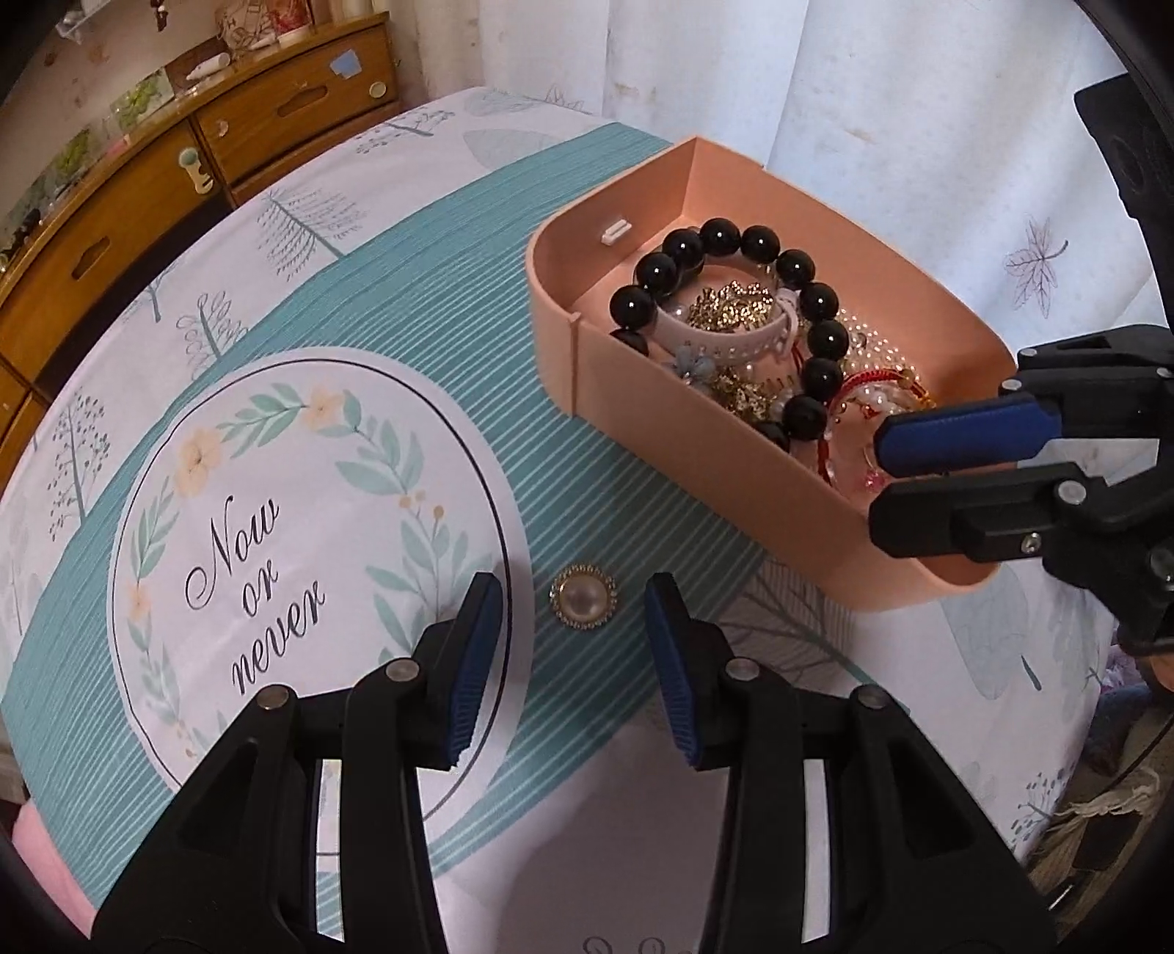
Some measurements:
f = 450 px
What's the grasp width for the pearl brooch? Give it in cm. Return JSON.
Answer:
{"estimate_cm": 2}
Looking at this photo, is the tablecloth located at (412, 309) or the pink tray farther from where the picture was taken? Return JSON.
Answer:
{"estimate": "tablecloth"}
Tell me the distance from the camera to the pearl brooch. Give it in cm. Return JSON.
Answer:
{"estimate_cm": 13}
